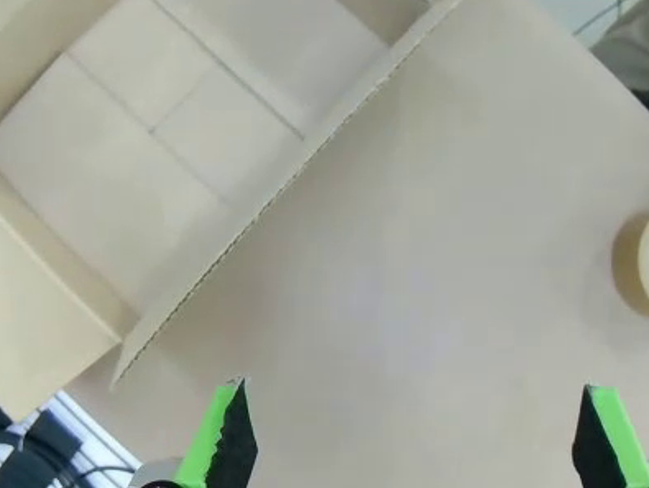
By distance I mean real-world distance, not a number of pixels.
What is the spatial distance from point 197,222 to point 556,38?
1.329 feet

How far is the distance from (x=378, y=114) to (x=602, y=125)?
0.238m

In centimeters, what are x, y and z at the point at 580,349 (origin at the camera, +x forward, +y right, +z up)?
(54.2, 25.0, -10.5)

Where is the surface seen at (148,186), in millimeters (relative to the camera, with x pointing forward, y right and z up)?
(515, -157, 50)

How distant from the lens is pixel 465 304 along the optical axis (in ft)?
1.753

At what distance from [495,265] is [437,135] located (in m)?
0.133

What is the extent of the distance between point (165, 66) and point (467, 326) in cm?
36.8

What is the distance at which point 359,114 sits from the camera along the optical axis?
1.766 feet

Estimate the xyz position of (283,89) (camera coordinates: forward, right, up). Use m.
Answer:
(0.533, -0.039, 0.141)

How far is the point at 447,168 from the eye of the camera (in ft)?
1.779

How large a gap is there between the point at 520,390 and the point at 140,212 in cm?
38.5

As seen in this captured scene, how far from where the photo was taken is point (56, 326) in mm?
376

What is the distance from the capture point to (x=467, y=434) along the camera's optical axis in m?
0.524

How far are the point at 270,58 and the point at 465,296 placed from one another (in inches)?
11.23

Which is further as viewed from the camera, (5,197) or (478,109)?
(478,109)

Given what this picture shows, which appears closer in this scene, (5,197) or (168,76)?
(5,197)

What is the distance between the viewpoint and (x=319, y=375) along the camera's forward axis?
20.34 inches

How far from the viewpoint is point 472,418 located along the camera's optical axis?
0.526 m

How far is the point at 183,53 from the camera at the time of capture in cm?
52.7

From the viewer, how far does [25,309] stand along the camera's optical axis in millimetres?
362
